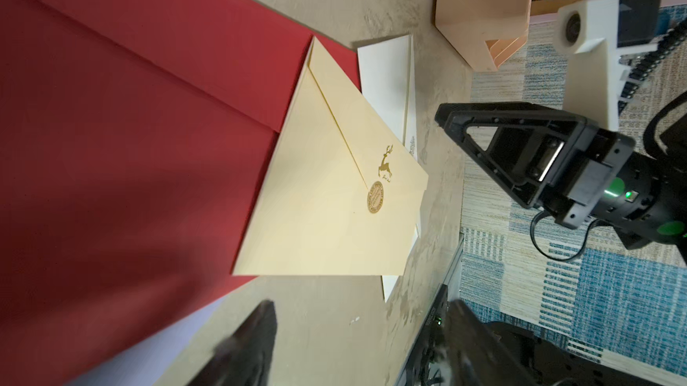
1. If you removed whichever of the round gold seal or the red envelope is further left in the image, which would remain?
The round gold seal.
2. Once the image is turned upside down by a half-turn rotation, is the round gold seal on the left or right of the red envelope?
Left.
3. A time-of-flight sensor at the camera times light round trips. Which gives the shorter round trip: the round gold seal or the red envelope?
The red envelope.
4. If the arm drove the camera straight at either of the round gold seal or the red envelope at the same speed, which would leave less time to stop before impact?
The red envelope.
